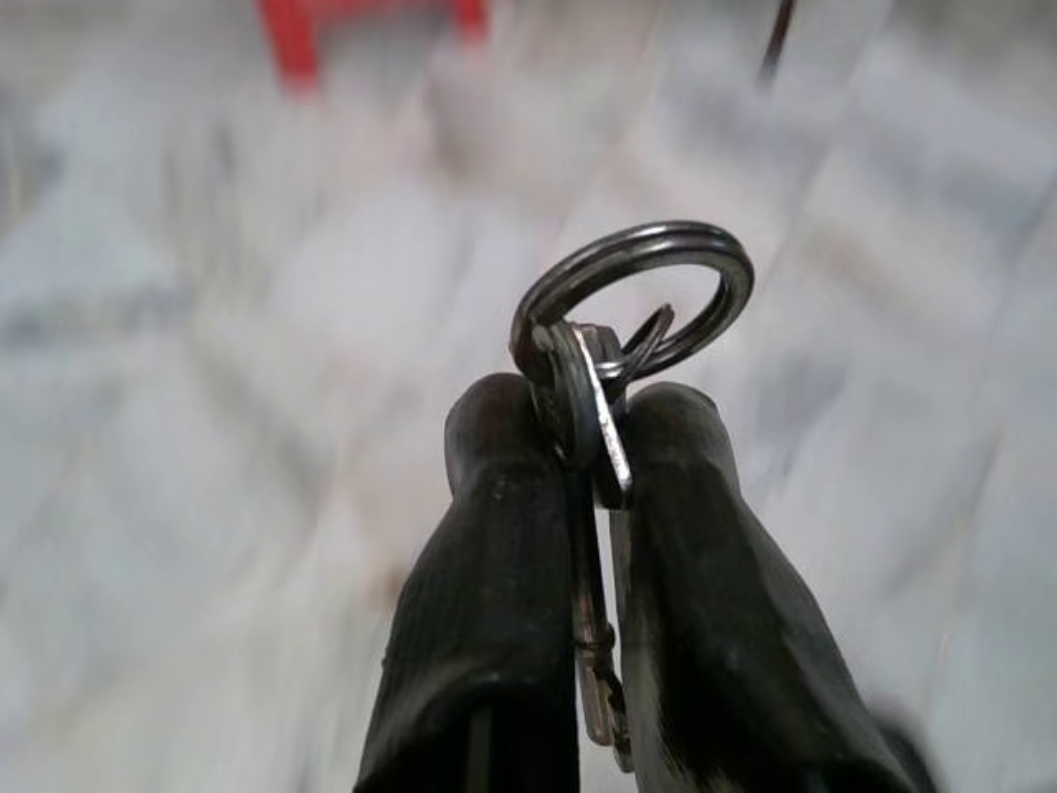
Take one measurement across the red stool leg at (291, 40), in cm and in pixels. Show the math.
True size ≈ 6.1 cm
Edges: (273, 46), (314, 34)
Apparent size = √((314 - 273)² + (46 - 34)²) = 43 px
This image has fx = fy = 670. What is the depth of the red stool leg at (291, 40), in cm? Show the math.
Depth = focal length × true size / apparent size = 670 × 6.1 / 43 = 95.0 cm
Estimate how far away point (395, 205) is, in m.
0.930
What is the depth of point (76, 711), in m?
0.772
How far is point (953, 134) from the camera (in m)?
0.944
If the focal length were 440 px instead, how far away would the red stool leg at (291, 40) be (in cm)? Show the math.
Depth = focal length × true size / apparent size = 440 × 6.1 / 43 = 62.4 cm
